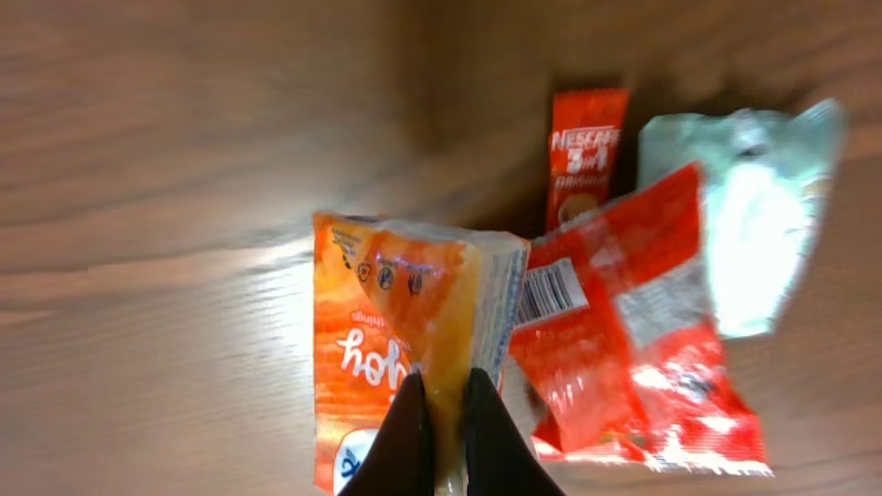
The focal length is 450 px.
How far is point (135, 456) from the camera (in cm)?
26.2
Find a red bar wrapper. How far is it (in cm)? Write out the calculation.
Pixel: (616, 349)
Edges: (523, 368), (713, 323)
Span in pixels = sqrt((713 - 523)**2 + (368 - 323)**2) = 195 px
Real span ~ 7.8 cm
Depth = focal length * real span / span in pixels = 450 * 7.8 / 195 = 18.0 cm
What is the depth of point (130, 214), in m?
0.197
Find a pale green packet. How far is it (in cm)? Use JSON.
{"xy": [766, 152], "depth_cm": 17.8}
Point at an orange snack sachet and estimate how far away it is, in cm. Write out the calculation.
Pixel: (589, 109)
Edges: (550, 156), (614, 163)
Span in pixels = sqrt((614 - 550)**2 + (163 - 156)**2) = 64 px
Real span ~ 2.7 cm
Depth = focal length * real span / span in pixels = 450 * 2.7 / 64 = 19.0 cm
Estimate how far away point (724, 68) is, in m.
0.188
